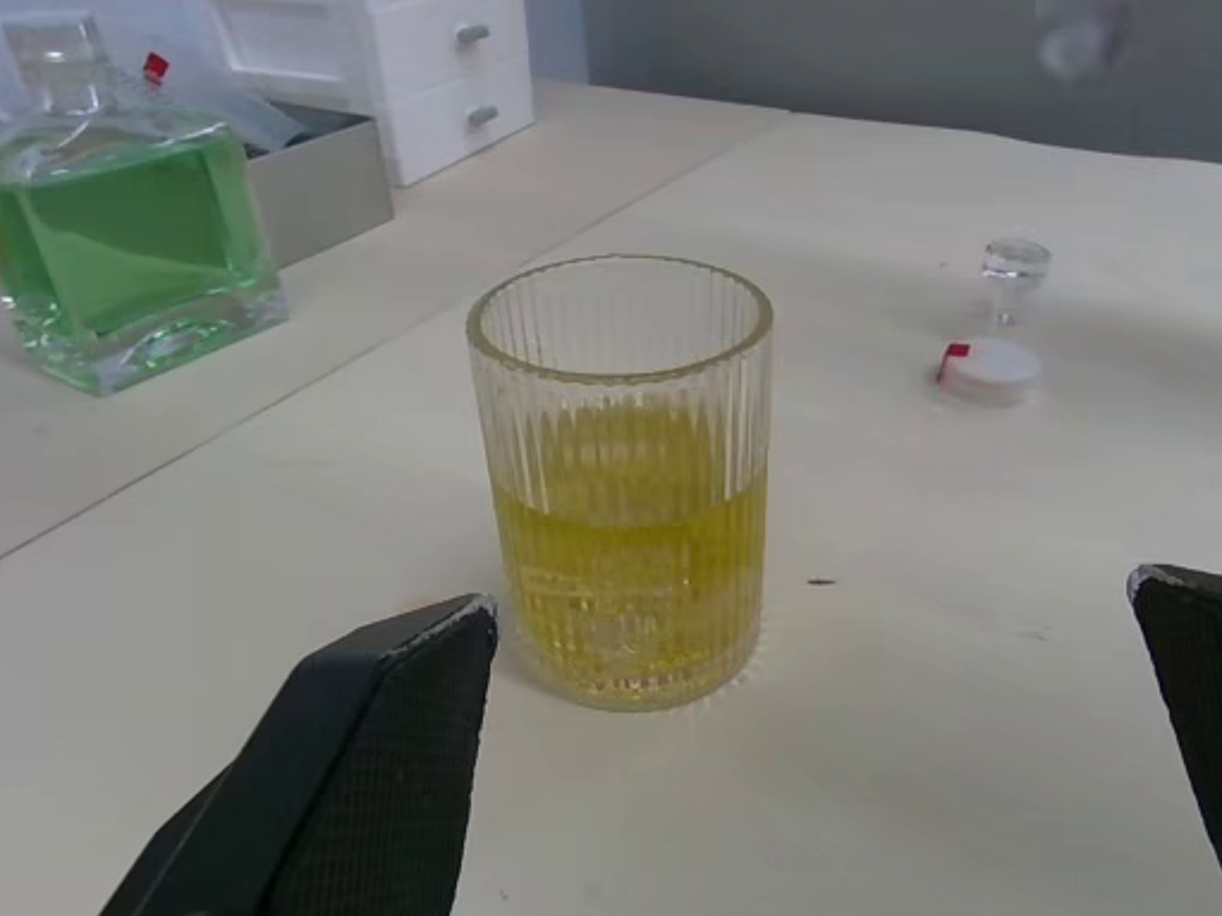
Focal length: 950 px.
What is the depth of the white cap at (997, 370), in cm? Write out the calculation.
Physical size ~ 3.7 cm
Edge pixels: (946, 358), (1037, 381)
Apparent size = sqrt((1037 - 946)**2 + (381 - 358)**2) = 94 px
Depth = focal length * physical size / apparent size = 950 * 3.7 / 94 = 37.4 cm
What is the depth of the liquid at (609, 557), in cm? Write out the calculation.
Physical size ~ 6.4 cm
Edge pixels: (505, 557), (761, 557)
Apparent size = 761 - 505 = 256 px
Depth = focal length * physical size / apparent size = 950 * 6.4 / 256 = 23.8 cm
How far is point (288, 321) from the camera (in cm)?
43.3
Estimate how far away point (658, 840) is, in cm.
21.1
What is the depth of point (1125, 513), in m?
0.313
